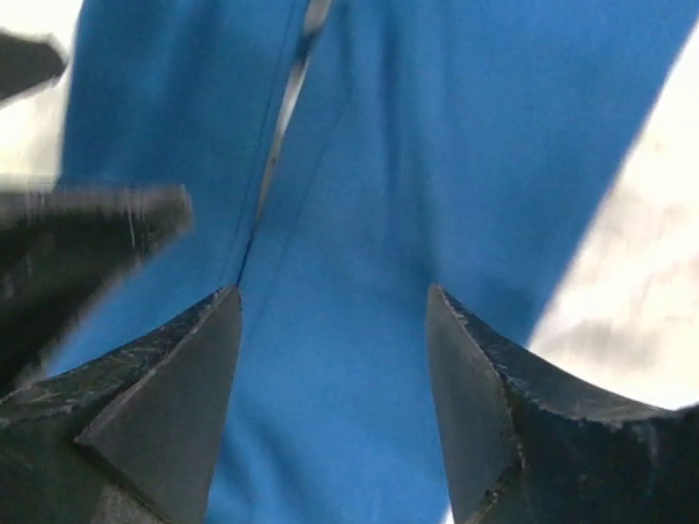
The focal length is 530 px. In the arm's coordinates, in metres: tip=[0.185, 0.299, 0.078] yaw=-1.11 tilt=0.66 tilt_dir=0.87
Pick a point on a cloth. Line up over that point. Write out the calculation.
Cloth: at (493, 54)
Where the gripper would land: (377, 249)
Gap right in the picture ≈ 0.036 m
Gap up in the picture ≈ 0.067 m
Picture right, in the arm's axes = (cos(yaw), sin(yaw)) = (cos(-1.11), sin(-1.11)) = (0.445, -0.896)
Picture up, in the arm's axes = (-sin(yaw), cos(yaw)) = (0.896, 0.445)
Move = gap right × picture right + gap up × picture up = 0.036 × (0.445, -0.896) + 0.067 × (0.896, 0.445) = (0.076, -0.002) m
New position = tip + move = (0.185, 0.299) + (0.076, -0.002) = (0.261, 0.297) m
Distance to move = √(0.076² + (-0.002)²) = 0.076 m
Lined up already (within 0.02 m)? 0.076 ≥ 0.02, so no
